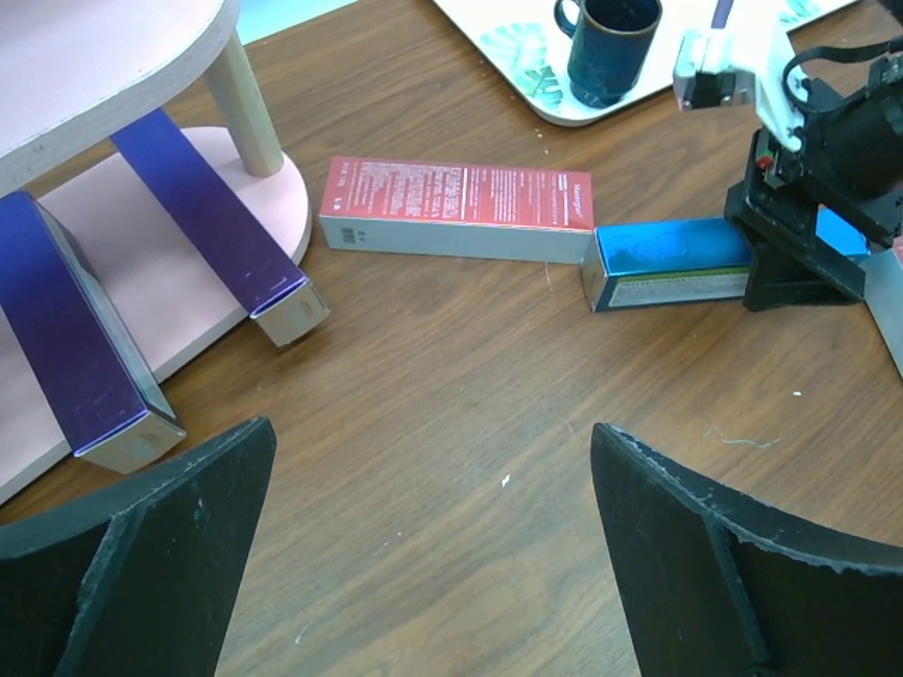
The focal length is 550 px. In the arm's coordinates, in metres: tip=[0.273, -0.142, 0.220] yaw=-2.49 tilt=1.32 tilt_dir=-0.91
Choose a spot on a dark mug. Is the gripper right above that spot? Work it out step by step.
Dark mug: at (614, 43)
Going straight down, the gripper lands at: (445, 541)
Gap right in the picture ≈ 0.127 m
Gap up in the picture ≈ 0.352 m
Picture right, in the arm's axes = (cos(yaw), sin(yaw)) = (cos(-2.49), sin(-2.49)) = (-0.795, -0.606)
Picture up, in the arm's axes = (-sin(yaw), cos(yaw)) = (0.606, -0.795)
Move = gap right × picture right + gap up × picture up = 0.127 × (-0.795, -0.606) + 0.352 × (0.606, -0.795) = (0.112, -0.357) m
Target = tip + move = (0.273, -0.142) + (0.112, -0.357) = (0.385, -0.499) m
Distance to move = √(0.112² + (-0.357)²) = 0.374 m
Lined up (within 0.02 m)? 0.374 ≥ 0.02, so no
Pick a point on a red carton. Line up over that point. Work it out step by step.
Red carton: at (459, 212)
Going straight down, the gripper lands at: (445, 541)
Gap right in the picture ≈ 0.008 m
Gap up in the picture ≈ 0.215 m
Picture right, in the arm's axes = (cos(yaw), sin(yaw)) = (cos(-2.49), sin(-2.49)) = (-0.795, -0.606)
Picture up, in the arm's axes = (-sin(yaw), cos(yaw)) = (0.606, -0.795)
Move = gap right × picture right + gap up × picture up = 0.008 × (-0.795, -0.606) + 0.215 × (0.606, -0.795) = (0.124, -0.176) m
Target = tip + move = (0.273, -0.142) + (0.124, -0.176) = (0.397, -0.318) m
Distance to move = √(0.124² + (-0.176)²) = 0.215 m
Lined up before the move (within 0.02 m)? 0.215 ≥ 0.02, so no
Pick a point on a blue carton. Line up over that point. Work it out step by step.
Blue carton: at (670, 265)
Going straight down, the gripper lands at: (445, 541)
Gap right in the picture ≈ 0.149 m
Gap up in the picture ≈ 0.167 m
Picture right, in the arm's axes = (cos(yaw), sin(yaw)) = (cos(-2.49), sin(-2.49)) = (-0.795, -0.606)
Picture up, in the arm's axes = (-sin(yaw), cos(yaw)) = (0.606, -0.795)
Move = gap right × picture right + gap up × picture up = 0.149 × (-0.795, -0.606) + 0.167 × (0.606, -0.795) = (-0.017, -0.223) m
Target = tip + move = (0.273, -0.142) + (-0.017, -0.223) = (0.256, -0.365) m
Distance to move = √((-0.017)² + (-0.223)²) = 0.224 m
Lined up before the move (within 0.02 m)? 0.224 ≥ 0.02, so no
